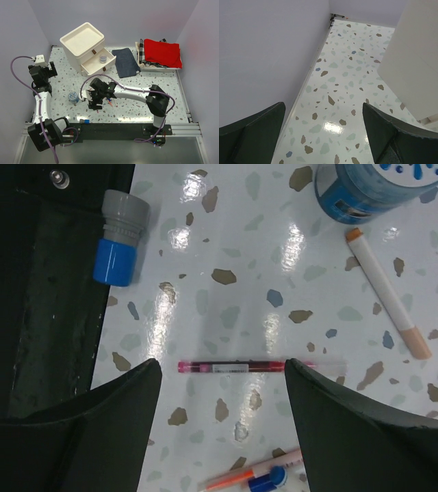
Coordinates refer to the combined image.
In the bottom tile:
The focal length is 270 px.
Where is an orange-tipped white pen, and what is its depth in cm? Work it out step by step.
Pixel: (387, 294)
Edges: (349, 230), (425, 359)
Apparent size = √((425 − 349)² + (359 − 230)²) = 150 px
Physical size ≈ 12.4 cm
Depth = focal length × physical size / apparent size = 270 × 12.4 / 150 = 22.3 cm
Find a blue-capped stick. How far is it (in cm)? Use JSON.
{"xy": [120, 239], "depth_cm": 19.5}
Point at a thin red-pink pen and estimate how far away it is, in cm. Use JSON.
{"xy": [232, 366], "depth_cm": 22.5}
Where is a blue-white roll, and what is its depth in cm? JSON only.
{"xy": [370, 188], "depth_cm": 15.6}
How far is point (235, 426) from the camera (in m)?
0.238
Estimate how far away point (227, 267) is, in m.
0.221
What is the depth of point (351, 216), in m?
0.199
